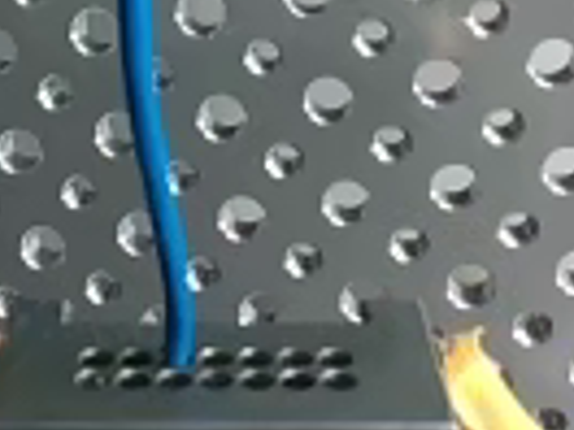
the surface at x=197, y=123 camera range:
242 millimeters.
the surface at x=541, y=102 camera range:
236 millimeters.
the surface at x=423, y=80 camera range:
239 millimeters.
the surface at x=532, y=314 camera range:
250 millimeters.
